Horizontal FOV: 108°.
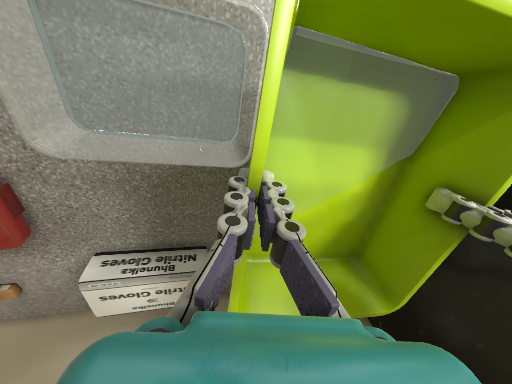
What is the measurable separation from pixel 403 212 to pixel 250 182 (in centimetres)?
23.2

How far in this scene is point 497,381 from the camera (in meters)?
0.306

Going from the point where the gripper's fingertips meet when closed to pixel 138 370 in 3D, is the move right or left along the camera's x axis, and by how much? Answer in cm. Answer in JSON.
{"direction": "left", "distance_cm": 1.9}

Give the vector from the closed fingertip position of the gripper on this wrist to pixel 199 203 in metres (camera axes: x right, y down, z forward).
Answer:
(-0.107, 0.023, 0.204)

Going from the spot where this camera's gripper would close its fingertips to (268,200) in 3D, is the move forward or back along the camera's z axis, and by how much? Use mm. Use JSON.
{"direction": "back", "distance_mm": 30}

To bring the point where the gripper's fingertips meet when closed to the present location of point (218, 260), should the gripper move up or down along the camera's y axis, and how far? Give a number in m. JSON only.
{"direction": "down", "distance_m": 0.027}

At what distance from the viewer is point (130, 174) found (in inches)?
11.63

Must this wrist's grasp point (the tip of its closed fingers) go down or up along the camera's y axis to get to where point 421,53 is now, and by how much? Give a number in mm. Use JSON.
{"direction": "up", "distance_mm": 112}

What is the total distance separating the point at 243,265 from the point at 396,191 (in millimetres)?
228

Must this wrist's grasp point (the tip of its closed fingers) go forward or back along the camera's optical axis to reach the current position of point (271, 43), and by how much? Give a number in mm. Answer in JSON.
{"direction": "back", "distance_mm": 60}

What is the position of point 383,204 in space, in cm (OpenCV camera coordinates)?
(18.2, 1.8, 26.6)

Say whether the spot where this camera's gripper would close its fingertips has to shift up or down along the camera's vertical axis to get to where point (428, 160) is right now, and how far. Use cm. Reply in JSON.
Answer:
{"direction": "up", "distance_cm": 3.5}

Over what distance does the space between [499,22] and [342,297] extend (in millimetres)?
287

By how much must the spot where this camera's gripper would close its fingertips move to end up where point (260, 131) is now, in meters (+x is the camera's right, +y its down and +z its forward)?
(0.003, -0.034, -0.040)

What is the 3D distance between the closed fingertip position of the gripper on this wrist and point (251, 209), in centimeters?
4.6

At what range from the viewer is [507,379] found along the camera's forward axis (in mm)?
296

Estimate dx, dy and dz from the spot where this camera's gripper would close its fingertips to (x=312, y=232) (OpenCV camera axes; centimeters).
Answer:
(8.3, 6.1, 12.3)

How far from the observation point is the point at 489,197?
0.174 metres

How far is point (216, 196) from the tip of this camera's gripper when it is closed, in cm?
21.7

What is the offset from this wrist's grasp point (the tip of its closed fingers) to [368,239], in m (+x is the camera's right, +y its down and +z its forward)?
(0.176, 0.076, 0.142)
